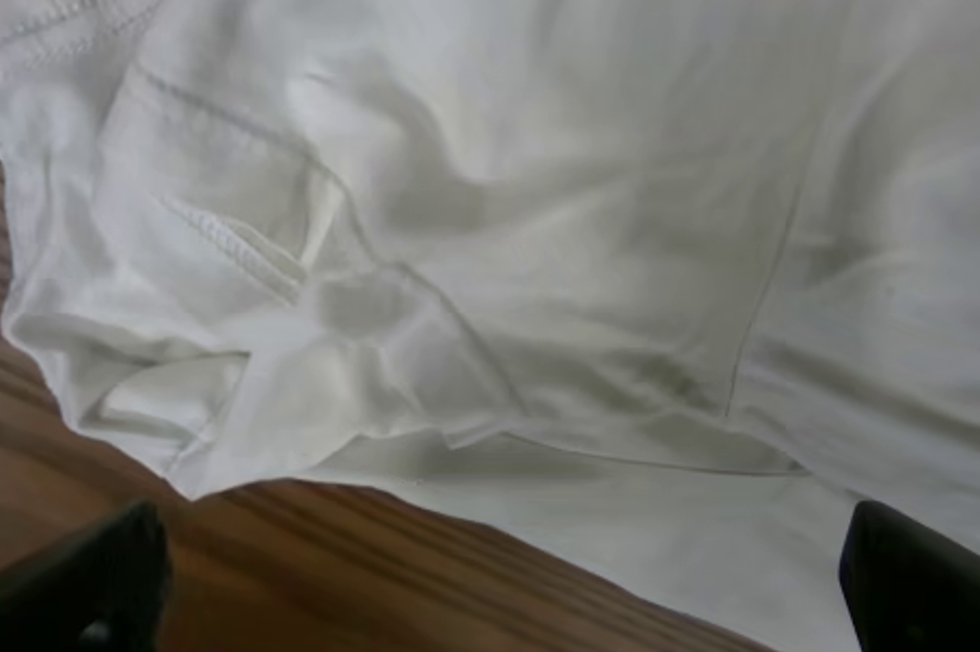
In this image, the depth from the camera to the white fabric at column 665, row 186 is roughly 18.0 centimeters.
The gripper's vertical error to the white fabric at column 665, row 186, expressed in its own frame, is 1.7 centimeters up.
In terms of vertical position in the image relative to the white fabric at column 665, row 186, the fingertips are further down.
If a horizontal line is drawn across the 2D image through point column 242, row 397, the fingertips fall below it.
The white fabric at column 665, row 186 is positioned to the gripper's right.
